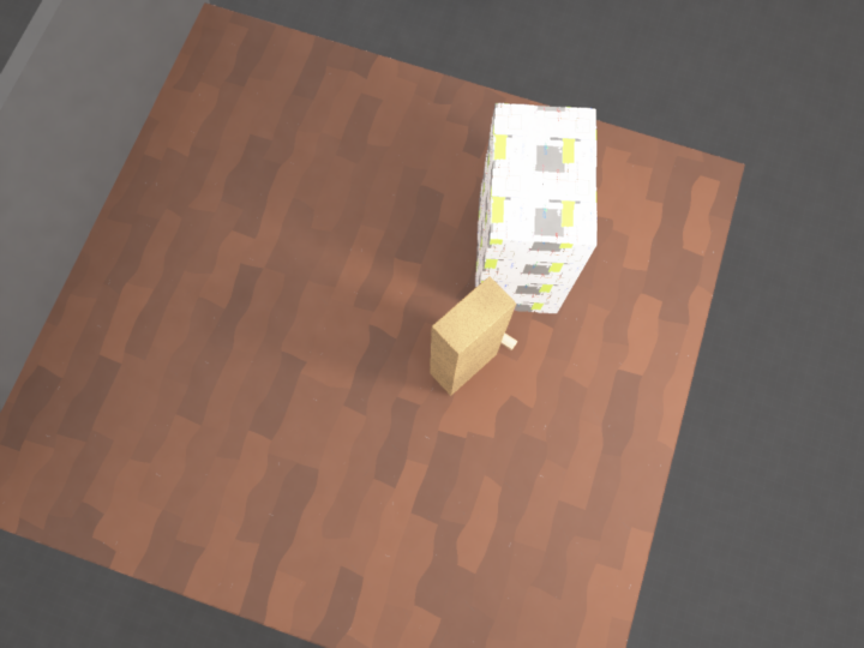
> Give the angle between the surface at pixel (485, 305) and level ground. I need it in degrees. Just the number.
0
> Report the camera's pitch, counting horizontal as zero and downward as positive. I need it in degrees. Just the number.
74
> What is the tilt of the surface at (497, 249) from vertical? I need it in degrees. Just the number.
0
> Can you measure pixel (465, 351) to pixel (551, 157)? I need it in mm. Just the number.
226
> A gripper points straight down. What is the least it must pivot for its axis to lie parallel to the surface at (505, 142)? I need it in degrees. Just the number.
90
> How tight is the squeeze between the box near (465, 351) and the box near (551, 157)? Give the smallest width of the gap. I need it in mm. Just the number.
33
